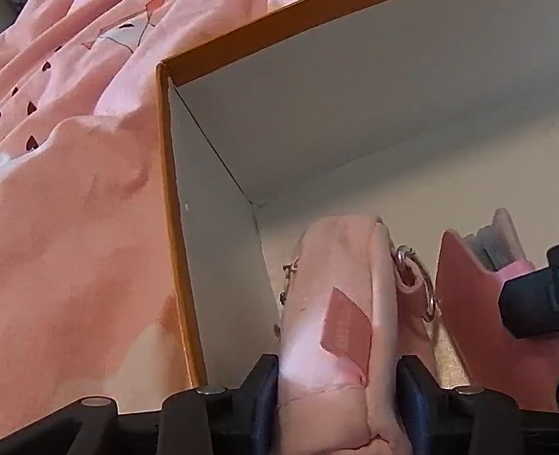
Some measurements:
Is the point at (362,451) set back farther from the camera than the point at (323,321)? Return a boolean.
false

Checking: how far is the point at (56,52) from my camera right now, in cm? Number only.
46.7

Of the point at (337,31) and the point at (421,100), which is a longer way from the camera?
point at (421,100)

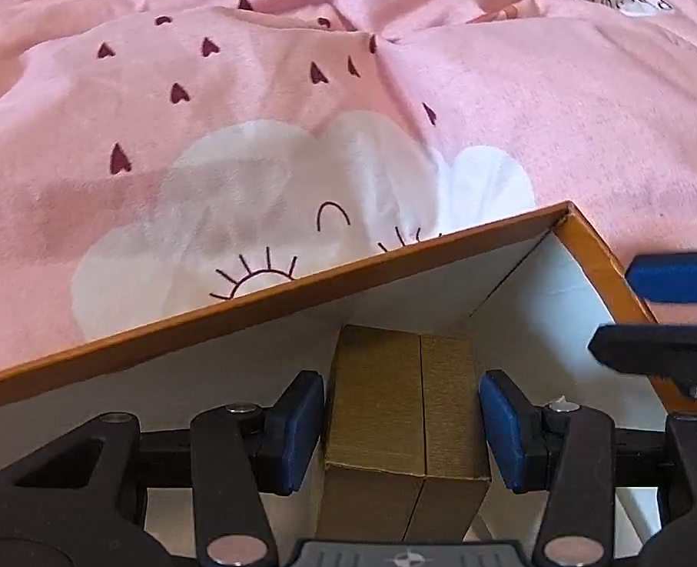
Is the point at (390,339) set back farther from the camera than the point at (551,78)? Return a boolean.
false

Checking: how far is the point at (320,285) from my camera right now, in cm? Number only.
14.4

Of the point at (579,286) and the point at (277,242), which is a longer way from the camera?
point at (277,242)

